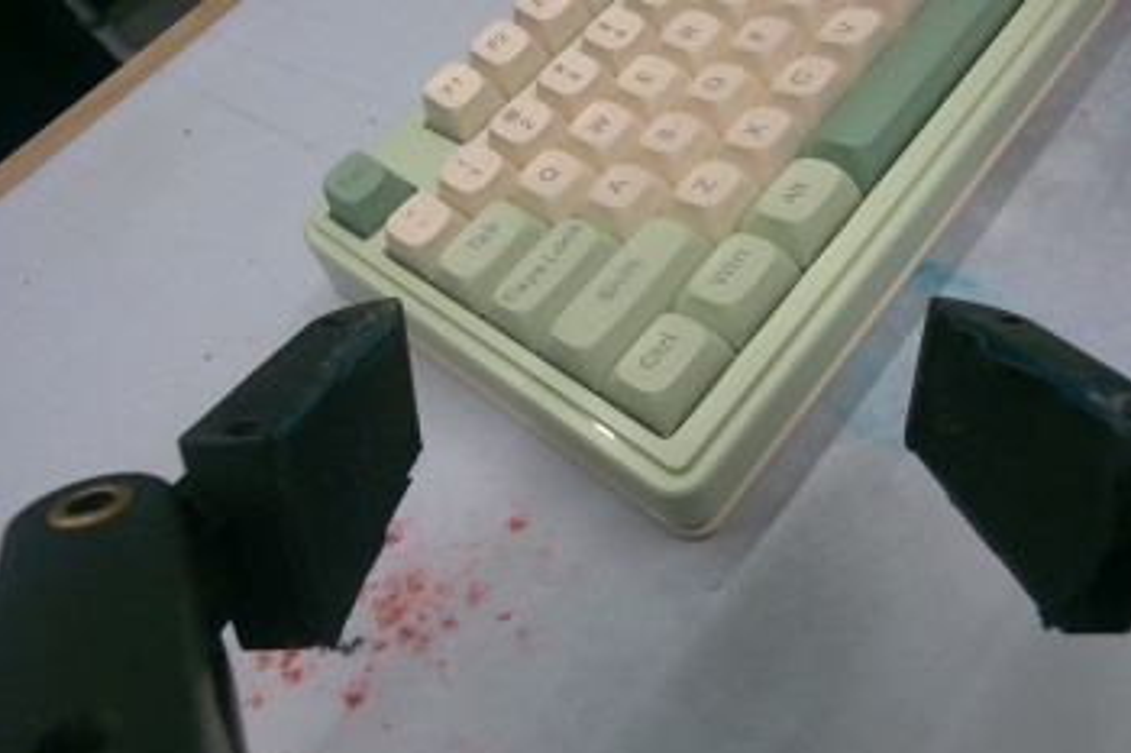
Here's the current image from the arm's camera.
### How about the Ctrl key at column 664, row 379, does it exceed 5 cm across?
nope

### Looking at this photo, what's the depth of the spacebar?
15.3 cm, roughly.

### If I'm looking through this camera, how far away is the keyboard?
16.4 cm.

